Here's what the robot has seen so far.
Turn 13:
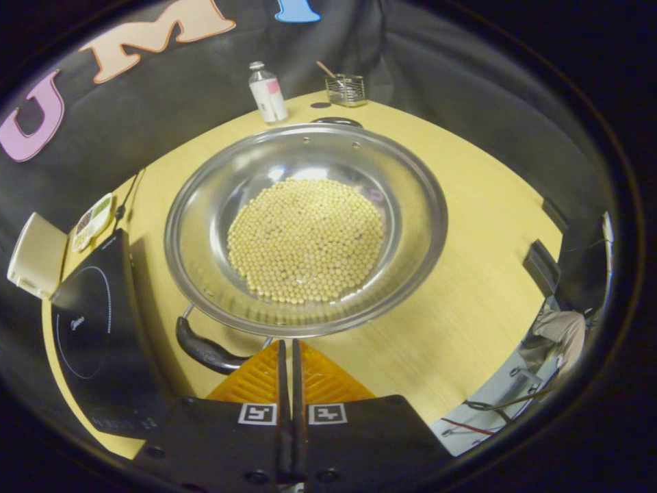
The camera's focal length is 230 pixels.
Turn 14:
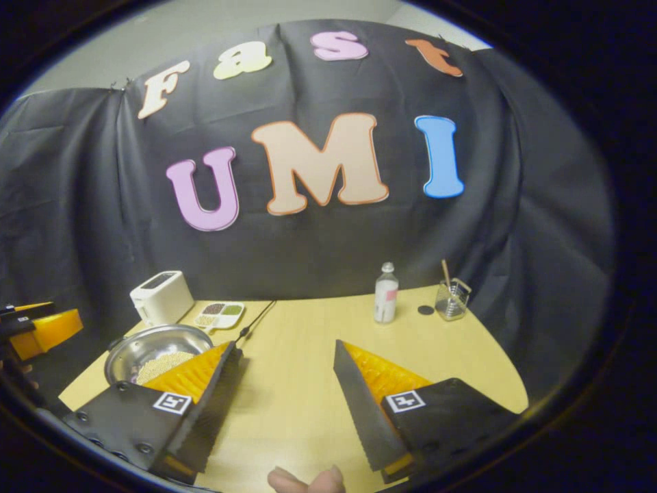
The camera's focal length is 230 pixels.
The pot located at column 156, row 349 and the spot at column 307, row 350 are 40.4 centimetres apart.
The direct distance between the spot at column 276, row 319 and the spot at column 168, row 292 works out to 36.3 centimetres.
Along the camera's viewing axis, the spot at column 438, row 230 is 65.8 centimetres out.
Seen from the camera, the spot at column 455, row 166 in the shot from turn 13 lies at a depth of 31.1 centimetres.
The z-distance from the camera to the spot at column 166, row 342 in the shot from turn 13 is 17.5 centimetres.
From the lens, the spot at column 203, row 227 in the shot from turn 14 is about 60.7 centimetres away.
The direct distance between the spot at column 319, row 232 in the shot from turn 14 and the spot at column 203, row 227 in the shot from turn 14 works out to 36.7 centimetres.
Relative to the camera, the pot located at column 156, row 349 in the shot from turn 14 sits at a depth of 37.1 centimetres.
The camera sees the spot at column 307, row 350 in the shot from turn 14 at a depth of 49.0 centimetres.
